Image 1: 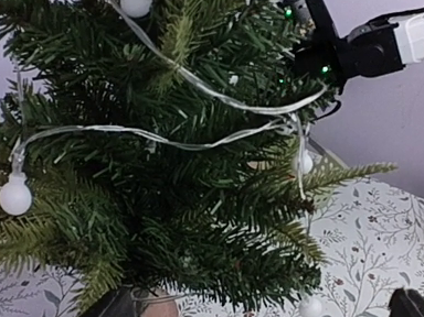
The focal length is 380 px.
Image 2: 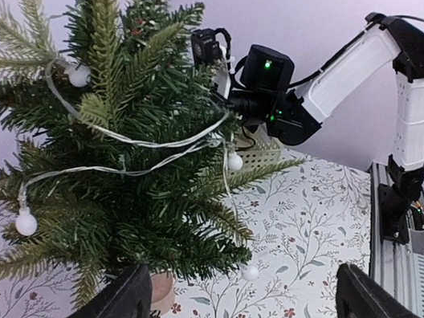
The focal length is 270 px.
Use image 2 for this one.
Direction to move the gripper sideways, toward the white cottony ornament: left.
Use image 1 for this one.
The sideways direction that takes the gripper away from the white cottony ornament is left.
